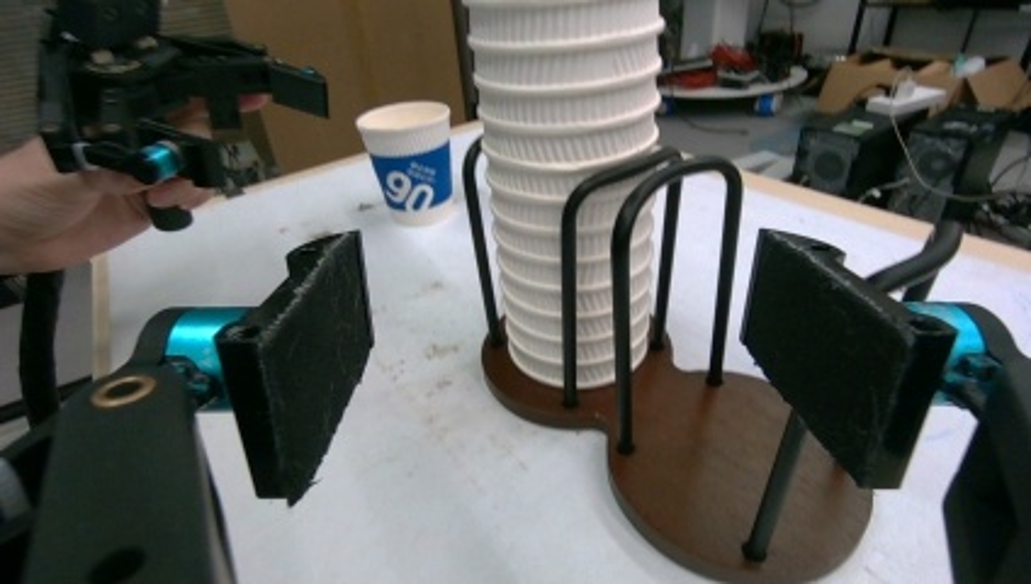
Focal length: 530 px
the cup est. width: 0.061 m.
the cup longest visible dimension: 0.115 m.
